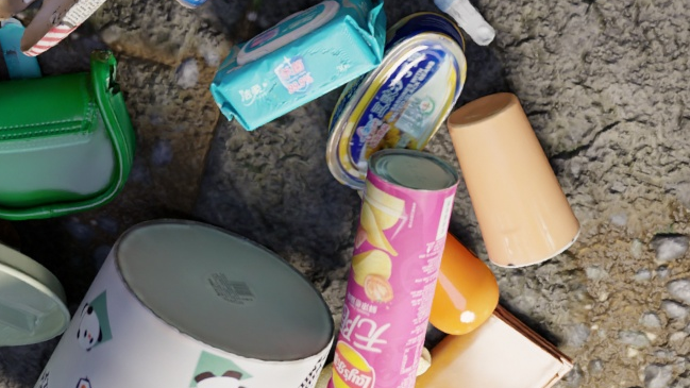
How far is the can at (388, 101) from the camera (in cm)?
76.1
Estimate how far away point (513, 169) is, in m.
0.735
